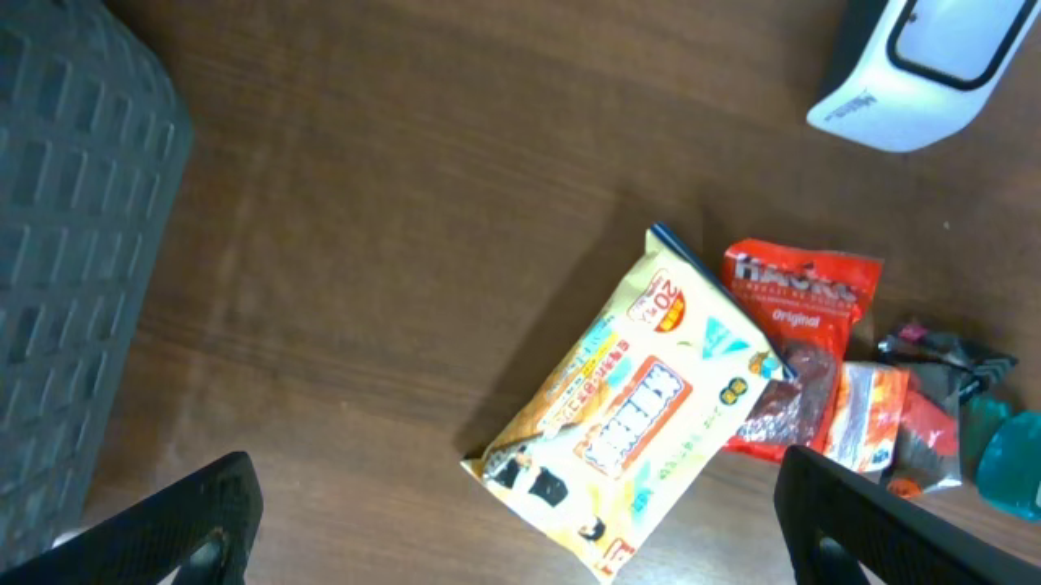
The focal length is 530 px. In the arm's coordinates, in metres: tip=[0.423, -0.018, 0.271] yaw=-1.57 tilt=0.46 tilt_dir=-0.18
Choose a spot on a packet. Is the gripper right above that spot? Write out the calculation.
Packet: pixel (644, 398)
Going straight down, the gripper lands at: (484, 338)
Gap right in the picture ≈ 0.103 m
Gap up in the picture ≈ -0.035 m
Picture right, in the arm's axes = (cos(yaw), sin(yaw)) = (cos(-1.57), sin(-1.57)) = (0.001, -1.000)
Picture up, in the arm's axes = (-sin(yaw), cos(yaw)) = (1.000, 0.001)
Move = gap right × picture right + gap up × picture up = 0.103 × (0.001, -1.000) + (-0.035) × (1.000, 0.001) = (-0.035, -0.103) m
Goal = tip + move = (0.423, -0.018) + (-0.035, -0.103) = (0.388, -0.121) m
Length of the move = √((-0.035)² + (-0.103)²) = 0.109 m
Lined up (within 0.02 m)? 0.109 ≥ 0.02, so no
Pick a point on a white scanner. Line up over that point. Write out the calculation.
White scanner: pixel (923, 54)
Going straight down, the gripper lands at: (484, 338)
Gap right in the picture ≈ 0.268 m
Gap up in the picture ≈ 0.185 m
Picture right, in the arm's axes = (cos(yaw), sin(yaw)) = (cos(-1.57), sin(-1.57)) = (0.001, -1.000)
Picture up, in the arm's axes = (-sin(yaw), cos(yaw)) = (1.000, 0.001)
Move = gap right × picture right + gap up × picture up = 0.268 × (0.001, -1.000) + 0.185 × (1.000, 0.001) = (0.185, -0.268) m
Goal = tip + move = (0.423, -0.018) + (0.185, -0.268) = (0.608, -0.286) m
Length of the move = √(0.185² + (-0.268)²) = 0.326 m
Lined up before the move (within 0.02 m)? 0.326 ≥ 0.02, so no
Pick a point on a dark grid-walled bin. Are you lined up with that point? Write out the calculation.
Dark grid-walled bin: pixel (95, 124)
Going straight down, the gripper lands at: (484, 338)
Gap right in the picture ≈ -0.181 m
Gap up in the picture ≈ 0.107 m
Picture right, in the arm's axes = (cos(yaw), sin(yaw)) = (cos(-1.57), sin(-1.57)) = (0.001, -1.000)
Picture up, in the arm's axes = (-sin(yaw), cos(yaw)) = (1.000, 0.001)
Move = gap right × picture right + gap up × picture up = -0.181 × (0.001, -1.000) + 0.107 × (1.000, 0.001) = (0.107, 0.181) m
Goal = tip + move = (0.423, -0.018) + (0.107, 0.181) = (0.530, 0.163) m
Length of the move = √(0.107² + 0.181²) = 0.210 m
Lined up (within 0.02 m)? 0.210 ≥ 0.02, so no
